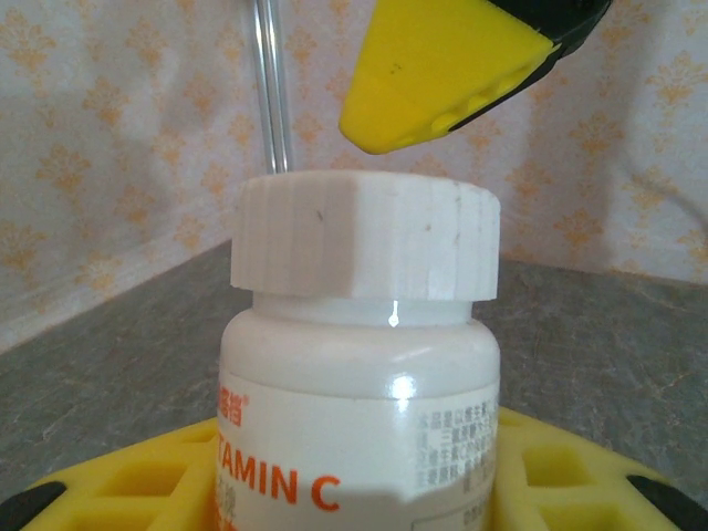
In this image, the depth of the white bottle @ (354,409) is roughly 5.2 cm.
Comparing pixel (77,204) with pixel (468,55), the object at greater depth is pixel (77,204).
Pixel (127,73) appears at a camera distance of 51.7 cm.
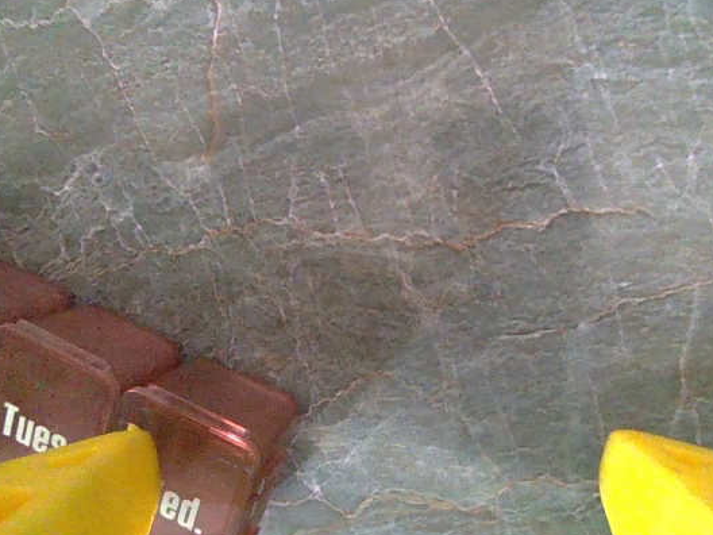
In this image, the depth of the containers @ (197,451) is roughly 9.3 cm.
Comparing pixel (546,2) with pixel (154,274), the object at greater depth is pixel (154,274).
Pixel (525,287) appears at a camera distance of 9.5 cm.
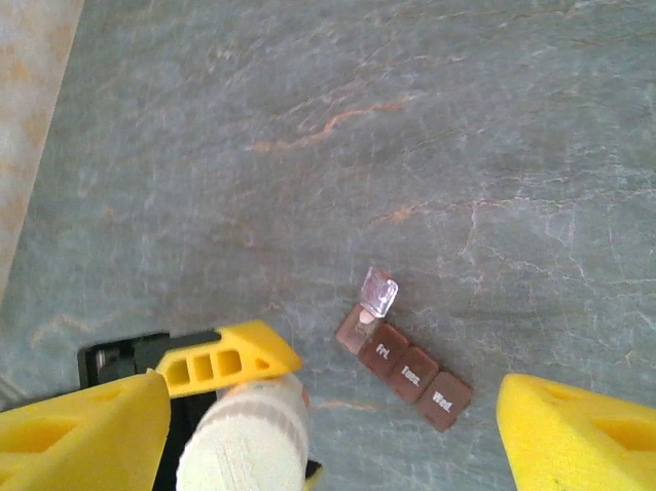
In this image, the depth of the dark red-brown containers @ (405,364) is roughly 31.2 cm.
Comparing pixel (178,314) with pixel (101,112), the object at greater depth is pixel (101,112).
Pixel (493,24) appears at a camera distance of 33.0 cm.
